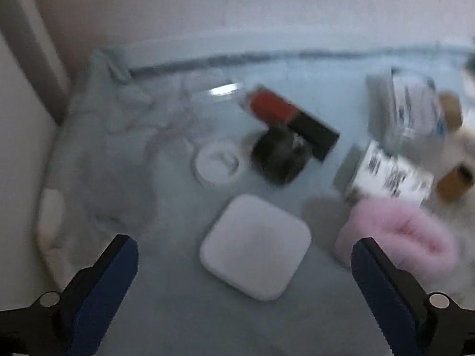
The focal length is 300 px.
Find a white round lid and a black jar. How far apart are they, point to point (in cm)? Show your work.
White round lid: pixel (217, 163), depth: about 25.3 cm
Black jar: pixel (279, 153), depth: about 22.8 cm
Offset across the image: about 5.0 cm
Depth offset = 25.3 - 22.8 = 2.5 cm
Straight-line distance = sqrt(offset across the image^2 + depth offset^2) = sqrt(5.0^2 + 2.5^2) = 5.6 cm
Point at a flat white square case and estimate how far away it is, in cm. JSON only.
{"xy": [256, 247], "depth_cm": 21.5}
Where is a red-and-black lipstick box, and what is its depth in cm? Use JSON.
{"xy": [288, 116], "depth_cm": 25.8}
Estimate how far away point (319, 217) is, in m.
0.230
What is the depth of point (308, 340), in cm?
18.1
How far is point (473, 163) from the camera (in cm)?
26.0
